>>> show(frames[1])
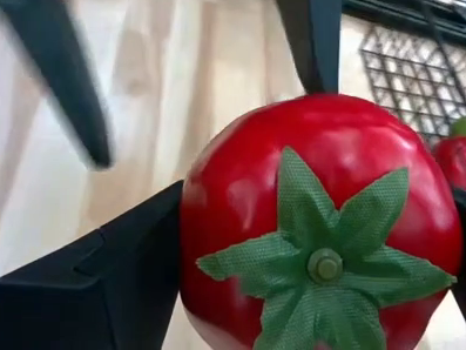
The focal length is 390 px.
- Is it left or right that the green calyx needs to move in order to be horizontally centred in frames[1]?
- Left
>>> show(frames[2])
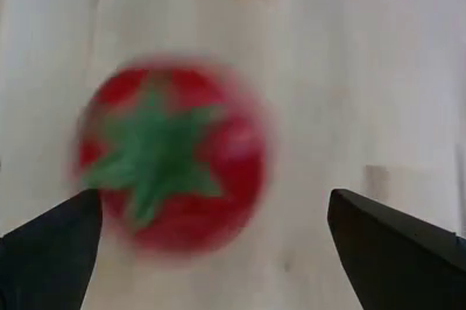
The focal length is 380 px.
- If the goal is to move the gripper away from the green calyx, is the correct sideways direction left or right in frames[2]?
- Right
